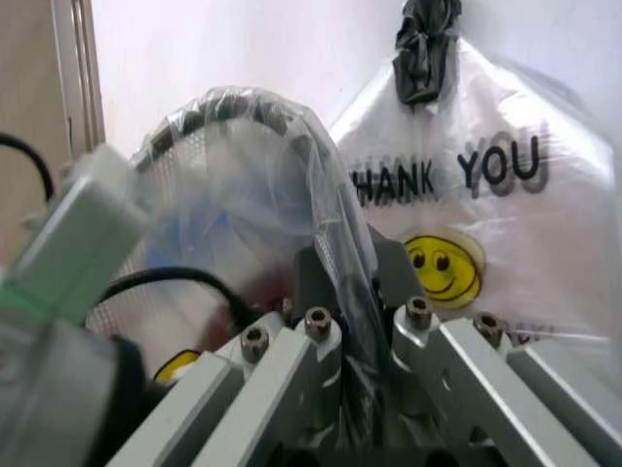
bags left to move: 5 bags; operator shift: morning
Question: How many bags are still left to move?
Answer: There are 5 bags left to move.

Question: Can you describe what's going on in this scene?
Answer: A metal gripper is reaching down toward thin, translucent plastic bags on a pale surface, with some of the plastic between its jaws. One bag has printed lettering and a yellow smiley face, and a blurry grey and green object with a black cable is on the left.

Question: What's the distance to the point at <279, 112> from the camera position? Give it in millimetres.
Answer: 133 mm

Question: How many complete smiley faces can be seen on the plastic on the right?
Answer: There is one complete smiley face there.

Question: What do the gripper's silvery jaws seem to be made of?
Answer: They seem to be made of metal, possibly aluminum.

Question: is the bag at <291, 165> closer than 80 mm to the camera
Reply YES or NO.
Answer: NO

